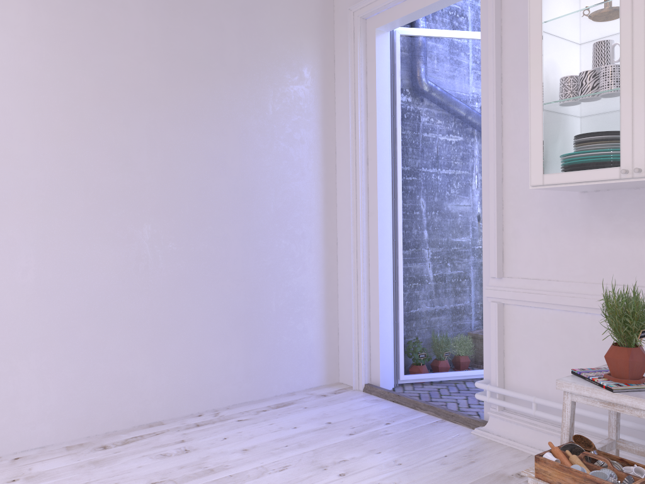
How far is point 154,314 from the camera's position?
3.17m

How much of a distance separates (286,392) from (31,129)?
2180mm

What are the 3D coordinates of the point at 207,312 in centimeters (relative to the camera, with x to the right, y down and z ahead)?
(-69, 42, 336)

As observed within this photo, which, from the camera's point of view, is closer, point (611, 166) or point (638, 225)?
point (611, 166)

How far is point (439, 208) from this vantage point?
3855 millimetres

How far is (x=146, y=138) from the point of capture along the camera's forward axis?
3.14 meters

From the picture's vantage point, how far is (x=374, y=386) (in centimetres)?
367

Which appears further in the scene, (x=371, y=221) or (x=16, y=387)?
(x=371, y=221)

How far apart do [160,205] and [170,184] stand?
14 cm

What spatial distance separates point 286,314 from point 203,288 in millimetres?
629

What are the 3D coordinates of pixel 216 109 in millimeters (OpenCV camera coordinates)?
(-644, -800, 3387)

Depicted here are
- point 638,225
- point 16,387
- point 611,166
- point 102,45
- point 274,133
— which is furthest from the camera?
point 274,133

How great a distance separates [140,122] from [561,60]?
7.10 feet

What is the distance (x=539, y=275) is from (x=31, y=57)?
272cm

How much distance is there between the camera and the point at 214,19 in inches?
133

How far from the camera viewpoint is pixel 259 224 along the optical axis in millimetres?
3569

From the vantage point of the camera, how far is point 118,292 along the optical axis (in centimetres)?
305

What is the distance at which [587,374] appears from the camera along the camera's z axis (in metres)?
2.00

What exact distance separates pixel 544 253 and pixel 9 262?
259cm

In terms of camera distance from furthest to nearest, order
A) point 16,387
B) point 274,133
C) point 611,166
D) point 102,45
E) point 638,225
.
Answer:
point 274,133
point 102,45
point 16,387
point 638,225
point 611,166

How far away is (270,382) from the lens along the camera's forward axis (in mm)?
3629

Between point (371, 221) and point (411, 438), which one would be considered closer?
point (411, 438)

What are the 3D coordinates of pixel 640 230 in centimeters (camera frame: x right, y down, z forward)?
(131, -5, 231)
